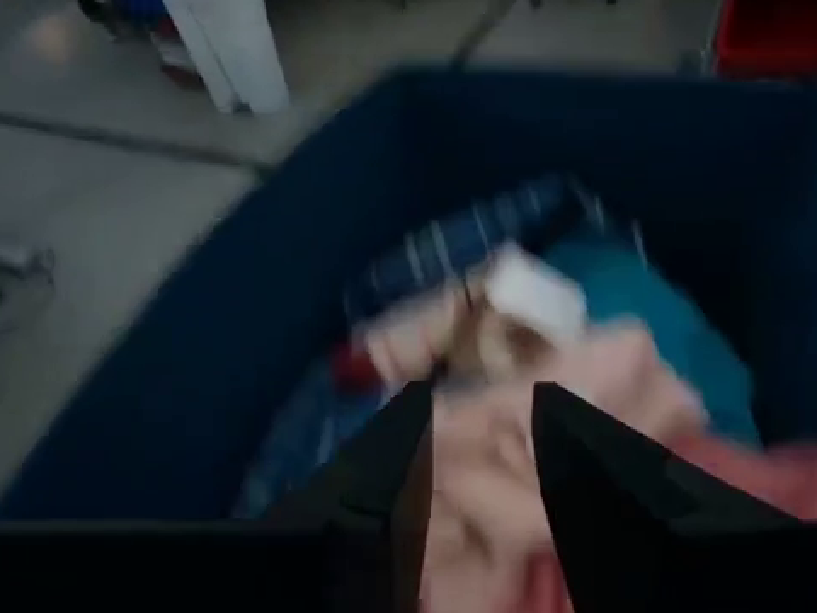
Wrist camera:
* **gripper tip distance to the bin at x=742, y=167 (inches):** 12.6
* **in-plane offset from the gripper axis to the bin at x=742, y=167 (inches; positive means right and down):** [7.2, -0.9]
